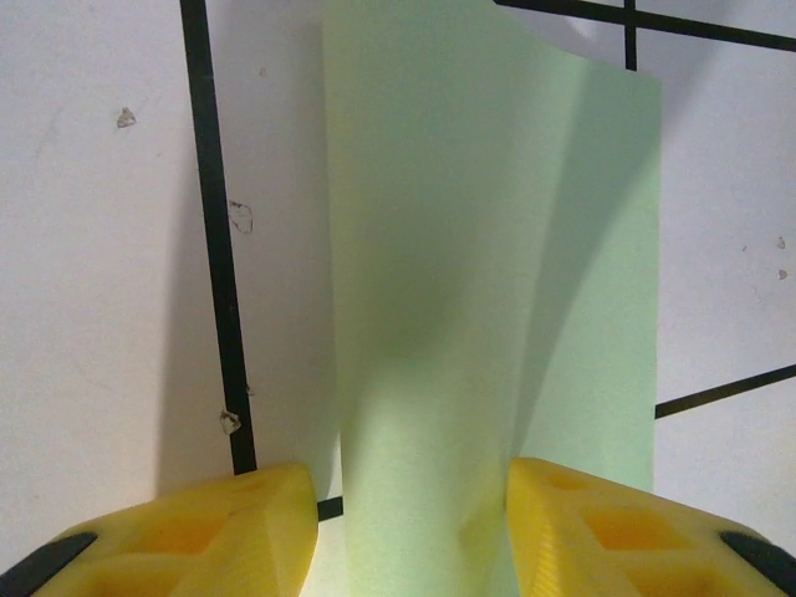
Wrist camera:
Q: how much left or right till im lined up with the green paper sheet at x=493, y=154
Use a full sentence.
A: To line the gripper up with the green paper sheet at x=493, y=154, it needs to move 1.8 cm to the right.
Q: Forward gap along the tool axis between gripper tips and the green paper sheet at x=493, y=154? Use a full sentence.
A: Counting only the direction the gripper points, the green paper sheet at x=493, y=154 is ahead of the jaw tips by 3.5 cm.
